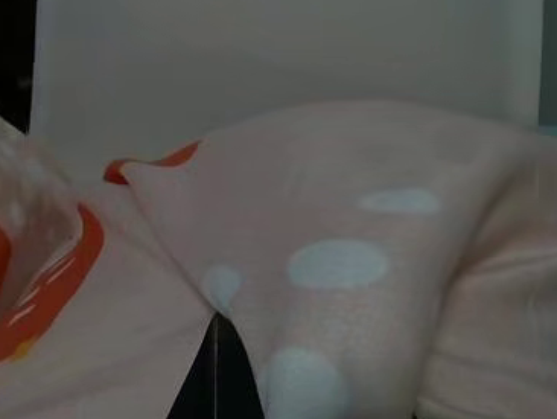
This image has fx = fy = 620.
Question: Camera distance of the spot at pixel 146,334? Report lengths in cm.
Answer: about 12.6 cm

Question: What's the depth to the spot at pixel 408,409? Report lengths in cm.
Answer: about 7.7 cm

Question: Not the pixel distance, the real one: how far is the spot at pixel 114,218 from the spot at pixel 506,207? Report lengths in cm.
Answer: about 9.8 cm

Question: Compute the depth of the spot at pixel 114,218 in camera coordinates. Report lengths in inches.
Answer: about 6.5 in

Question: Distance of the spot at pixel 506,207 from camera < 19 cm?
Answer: yes

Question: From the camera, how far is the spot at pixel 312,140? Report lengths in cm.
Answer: about 12.5 cm

